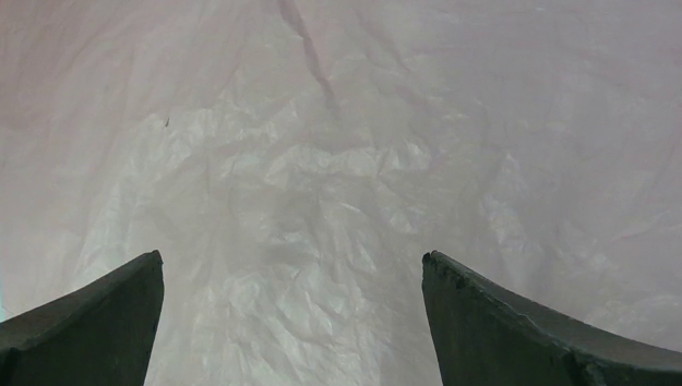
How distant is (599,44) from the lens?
0.796 feet

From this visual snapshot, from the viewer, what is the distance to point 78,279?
289mm

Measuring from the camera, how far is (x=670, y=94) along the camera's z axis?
228 millimetres

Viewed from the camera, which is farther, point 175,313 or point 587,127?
point 175,313

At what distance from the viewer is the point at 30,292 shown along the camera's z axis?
297 millimetres

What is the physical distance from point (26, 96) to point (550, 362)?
15.42 inches

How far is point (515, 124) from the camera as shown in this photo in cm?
24.3

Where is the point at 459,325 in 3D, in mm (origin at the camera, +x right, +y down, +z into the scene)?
(29, 33, 118)

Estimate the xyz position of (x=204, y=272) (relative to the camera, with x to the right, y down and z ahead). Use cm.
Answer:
(-8.0, 4.7, 27.0)

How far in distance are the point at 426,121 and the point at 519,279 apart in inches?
3.62

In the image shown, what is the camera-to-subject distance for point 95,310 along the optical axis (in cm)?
9.4

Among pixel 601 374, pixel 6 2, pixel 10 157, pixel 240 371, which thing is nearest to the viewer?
pixel 601 374

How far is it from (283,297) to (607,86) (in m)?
0.191

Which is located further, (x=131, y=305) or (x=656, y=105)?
(x=656, y=105)

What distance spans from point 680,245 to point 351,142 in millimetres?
155

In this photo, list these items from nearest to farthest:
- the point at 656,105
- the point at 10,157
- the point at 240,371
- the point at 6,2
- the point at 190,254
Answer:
the point at 656,105, the point at 240,371, the point at 190,254, the point at 10,157, the point at 6,2

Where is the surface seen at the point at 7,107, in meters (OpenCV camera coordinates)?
(-0.259, -0.067, 0.343)

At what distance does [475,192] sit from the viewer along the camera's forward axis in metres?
0.240

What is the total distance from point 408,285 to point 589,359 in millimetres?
171

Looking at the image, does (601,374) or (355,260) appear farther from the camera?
(355,260)

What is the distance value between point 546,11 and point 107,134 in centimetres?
27.4

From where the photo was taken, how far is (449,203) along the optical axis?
0.796 feet

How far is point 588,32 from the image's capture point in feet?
0.806
